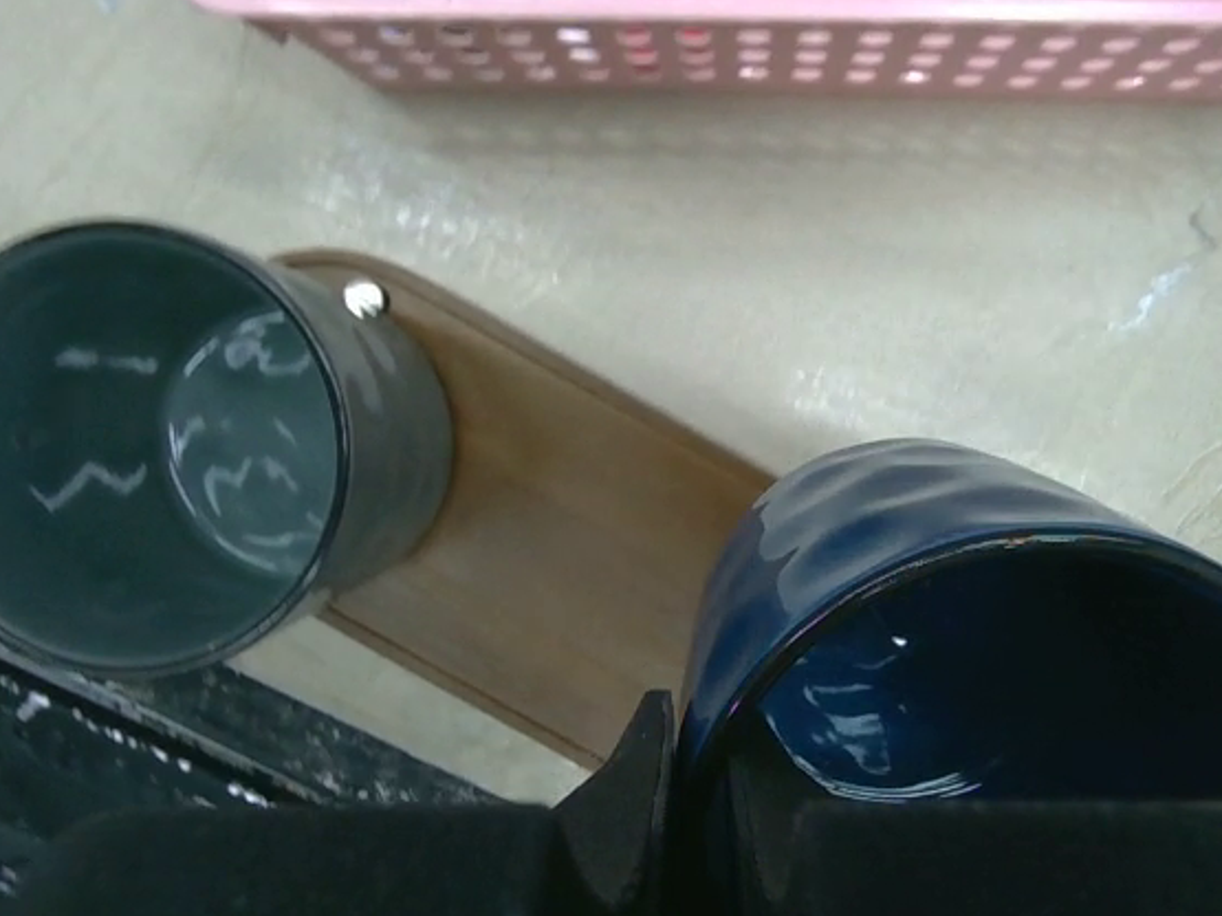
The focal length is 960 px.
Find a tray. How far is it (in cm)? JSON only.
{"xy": [536, 606], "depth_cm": 27.5}
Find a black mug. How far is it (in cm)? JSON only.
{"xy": [161, 445], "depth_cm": 25.4}
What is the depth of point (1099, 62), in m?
0.24
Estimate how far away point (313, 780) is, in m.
0.31
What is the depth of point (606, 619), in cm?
27.5
